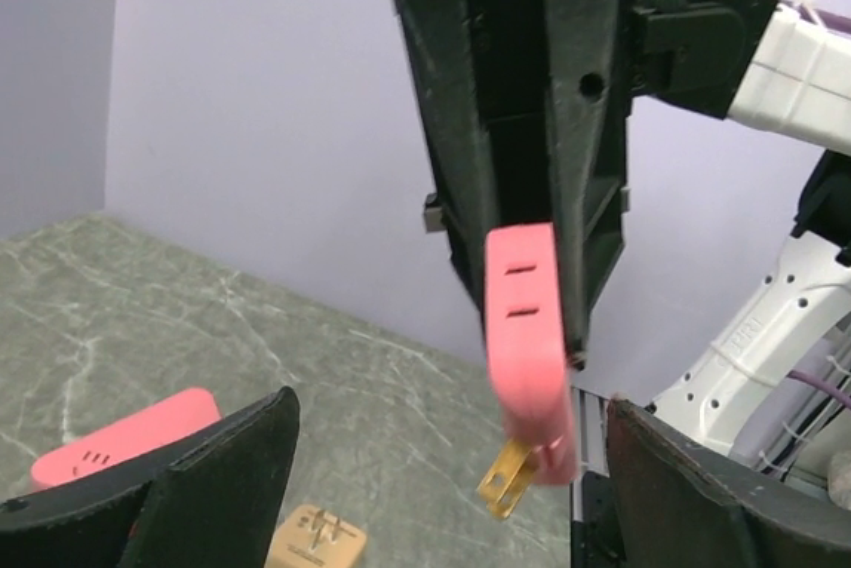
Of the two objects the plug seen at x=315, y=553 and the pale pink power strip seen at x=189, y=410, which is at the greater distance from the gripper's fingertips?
The pale pink power strip.

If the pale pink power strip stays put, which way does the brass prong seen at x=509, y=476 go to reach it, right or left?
Left.

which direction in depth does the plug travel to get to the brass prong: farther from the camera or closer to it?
Closer.

